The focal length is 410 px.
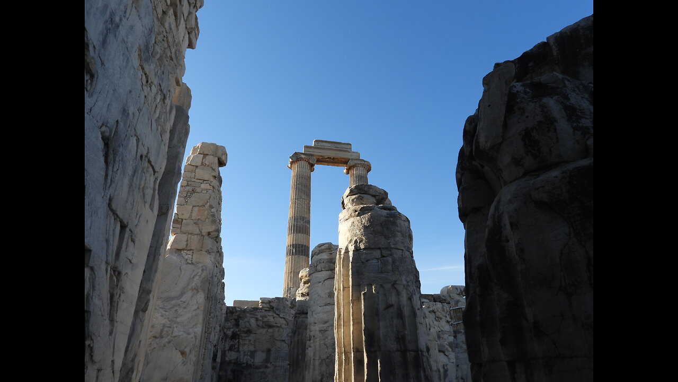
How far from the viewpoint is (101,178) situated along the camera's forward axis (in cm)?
269

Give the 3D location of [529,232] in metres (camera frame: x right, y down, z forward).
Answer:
(0.87, 0.19, 1.90)

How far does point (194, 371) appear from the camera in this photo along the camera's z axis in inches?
280

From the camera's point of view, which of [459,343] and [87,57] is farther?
[459,343]

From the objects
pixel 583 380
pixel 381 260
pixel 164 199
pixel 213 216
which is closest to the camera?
pixel 583 380

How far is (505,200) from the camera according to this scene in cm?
204

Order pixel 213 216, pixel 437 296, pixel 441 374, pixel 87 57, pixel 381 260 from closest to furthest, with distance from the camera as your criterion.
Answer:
pixel 87 57
pixel 381 260
pixel 213 216
pixel 441 374
pixel 437 296

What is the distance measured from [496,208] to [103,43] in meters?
2.55

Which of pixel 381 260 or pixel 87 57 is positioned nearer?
pixel 87 57

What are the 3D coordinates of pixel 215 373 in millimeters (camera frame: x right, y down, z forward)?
(-2966, 4364, 9938)

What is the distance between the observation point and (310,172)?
2569cm

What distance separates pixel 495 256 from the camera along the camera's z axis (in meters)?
2.05

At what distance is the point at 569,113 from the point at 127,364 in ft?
13.1

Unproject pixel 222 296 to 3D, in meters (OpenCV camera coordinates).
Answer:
(-2.90, 2.64, 10.35)

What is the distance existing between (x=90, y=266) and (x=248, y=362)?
9.62 metres

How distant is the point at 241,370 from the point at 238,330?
1013 millimetres

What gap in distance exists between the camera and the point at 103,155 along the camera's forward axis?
2703mm

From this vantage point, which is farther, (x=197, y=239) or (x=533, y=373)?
(x=197, y=239)

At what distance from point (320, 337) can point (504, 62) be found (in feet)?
27.6

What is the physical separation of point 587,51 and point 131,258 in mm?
3607

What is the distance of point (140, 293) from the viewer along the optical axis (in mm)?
4086

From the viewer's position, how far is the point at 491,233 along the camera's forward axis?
2.09 meters

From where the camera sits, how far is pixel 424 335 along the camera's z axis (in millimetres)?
6965
